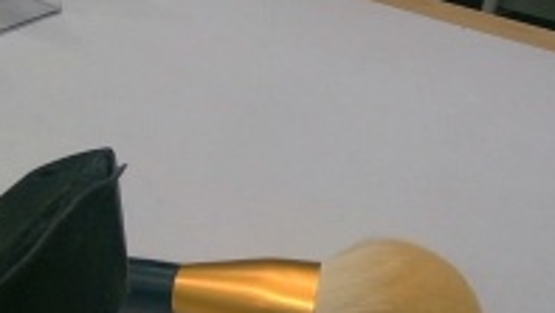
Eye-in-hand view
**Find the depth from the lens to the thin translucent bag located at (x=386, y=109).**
Thin translucent bag not found.

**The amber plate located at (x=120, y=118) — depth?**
Amber plate not found.

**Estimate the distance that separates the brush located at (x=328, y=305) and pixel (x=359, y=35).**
26.7 cm.

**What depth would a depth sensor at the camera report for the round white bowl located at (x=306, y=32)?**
Round white bowl not found.

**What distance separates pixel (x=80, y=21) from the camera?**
40.4 cm.

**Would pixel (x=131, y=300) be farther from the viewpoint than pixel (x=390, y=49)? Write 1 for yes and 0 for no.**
0

